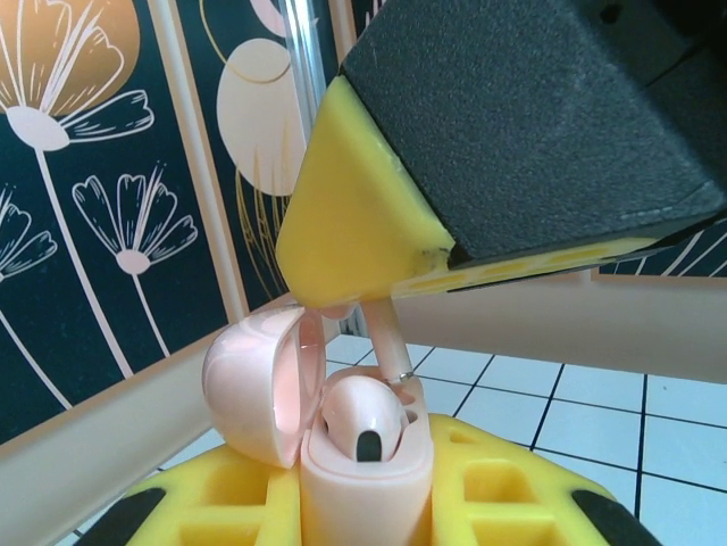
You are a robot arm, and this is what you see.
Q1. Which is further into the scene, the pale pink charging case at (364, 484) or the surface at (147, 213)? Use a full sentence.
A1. Between the pale pink charging case at (364, 484) and the surface at (147, 213), the greater distance from the camera belongs to the surface at (147, 213).

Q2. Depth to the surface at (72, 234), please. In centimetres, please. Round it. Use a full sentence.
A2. From where the picture was taken, the surface at (72, 234) is about 50 centimetres away.

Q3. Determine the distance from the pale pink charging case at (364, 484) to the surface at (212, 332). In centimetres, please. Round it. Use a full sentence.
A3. distance from the pale pink charging case at (364, 484) to the surface at (212, 332) is roughly 63 centimetres

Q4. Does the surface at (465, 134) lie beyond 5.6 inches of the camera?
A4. No

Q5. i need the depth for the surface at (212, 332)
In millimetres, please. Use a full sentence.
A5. The range from the camera to the surface at (212, 332) is 657 millimetres.

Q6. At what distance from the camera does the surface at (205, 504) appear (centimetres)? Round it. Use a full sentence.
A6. The distance from the camera to the surface at (205, 504) is 7 centimetres.

